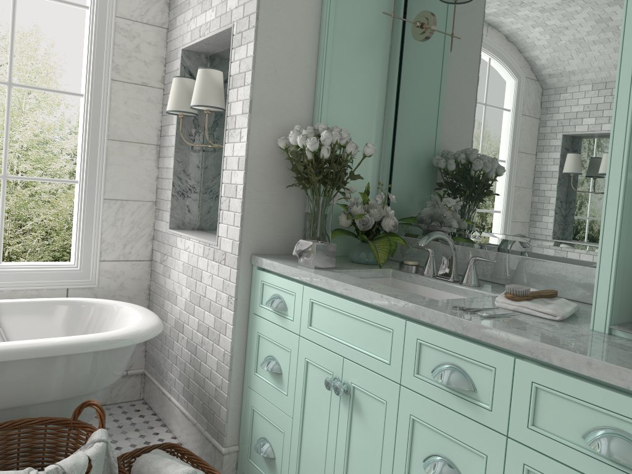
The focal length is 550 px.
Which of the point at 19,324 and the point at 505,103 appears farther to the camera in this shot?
the point at 19,324

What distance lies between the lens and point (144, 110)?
347 cm

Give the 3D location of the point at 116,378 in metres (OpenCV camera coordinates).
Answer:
(-0.96, 0.79, 2.62)

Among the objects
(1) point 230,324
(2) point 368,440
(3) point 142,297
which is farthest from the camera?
(3) point 142,297

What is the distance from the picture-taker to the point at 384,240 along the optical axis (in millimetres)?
2498

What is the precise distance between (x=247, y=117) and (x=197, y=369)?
1.36m

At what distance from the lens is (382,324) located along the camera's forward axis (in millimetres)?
1845

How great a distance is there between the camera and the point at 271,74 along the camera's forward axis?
8.52 ft

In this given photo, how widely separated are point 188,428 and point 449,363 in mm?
1896

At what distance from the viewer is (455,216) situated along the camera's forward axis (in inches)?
99.6

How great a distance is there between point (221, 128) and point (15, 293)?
1.51m

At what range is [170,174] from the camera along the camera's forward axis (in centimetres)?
337

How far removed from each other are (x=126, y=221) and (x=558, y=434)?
9.27 ft

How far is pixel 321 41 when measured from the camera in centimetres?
272

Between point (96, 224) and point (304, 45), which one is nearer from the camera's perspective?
point (304, 45)

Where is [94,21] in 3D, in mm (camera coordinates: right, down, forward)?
(-1316, -1146, 3252)

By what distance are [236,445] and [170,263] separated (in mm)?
1161

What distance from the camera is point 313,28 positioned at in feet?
8.89

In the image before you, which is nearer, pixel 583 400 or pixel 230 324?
pixel 583 400

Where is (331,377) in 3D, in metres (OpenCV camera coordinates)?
(0.06, 0.60, 2.02)

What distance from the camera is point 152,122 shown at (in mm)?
3501

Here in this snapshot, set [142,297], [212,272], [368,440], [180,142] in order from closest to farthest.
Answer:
[368,440]
[212,272]
[180,142]
[142,297]

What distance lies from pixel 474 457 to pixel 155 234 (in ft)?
8.41
